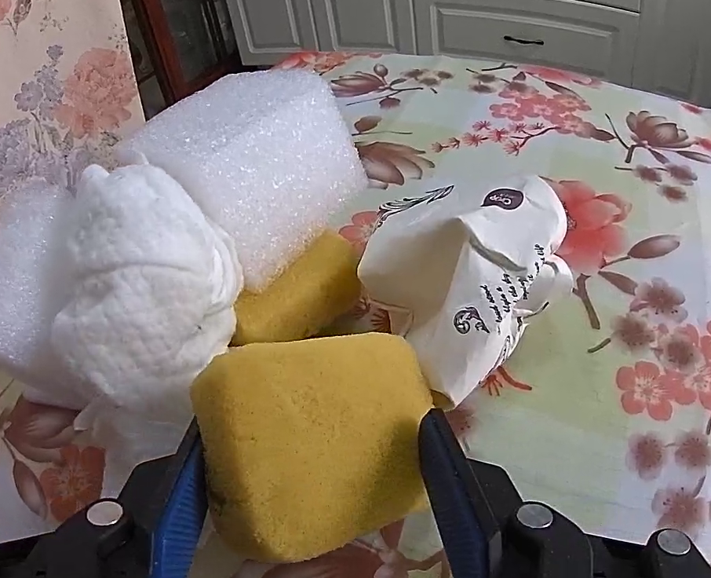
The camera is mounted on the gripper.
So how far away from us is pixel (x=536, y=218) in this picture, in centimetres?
Around 14.6 centimetres
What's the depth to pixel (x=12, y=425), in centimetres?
Around 16.8 centimetres
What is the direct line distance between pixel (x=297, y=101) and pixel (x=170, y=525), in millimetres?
Around 127 millimetres
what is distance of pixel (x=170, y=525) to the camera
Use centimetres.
Around 7.4 centimetres
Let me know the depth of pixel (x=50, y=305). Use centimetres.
Around 10.4 centimetres
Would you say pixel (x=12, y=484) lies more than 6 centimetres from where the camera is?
Yes
